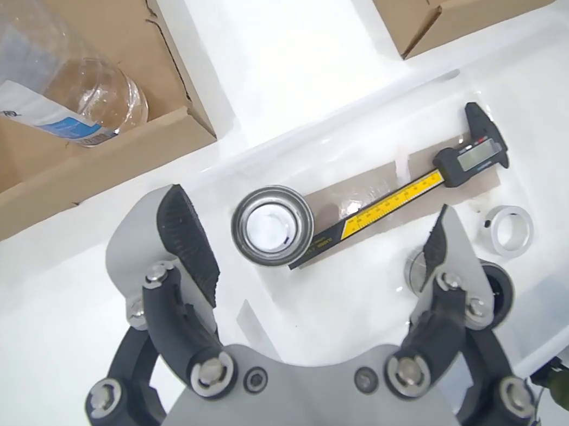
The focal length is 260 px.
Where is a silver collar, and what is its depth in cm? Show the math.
Pixel: (495, 235)
Edge pixels: (508, 205), (508, 259)
Apparent size = 259 − 205 = 54 px
True size ≈ 5.3 cm
Depth = focal length × true size / apparent size = 260 × 5.3 / 54 = 25.5 cm
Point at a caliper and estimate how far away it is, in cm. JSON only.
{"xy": [416, 191], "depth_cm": 23.6}
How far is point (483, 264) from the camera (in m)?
0.178
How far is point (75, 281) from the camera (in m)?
0.207
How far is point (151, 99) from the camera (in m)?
0.218
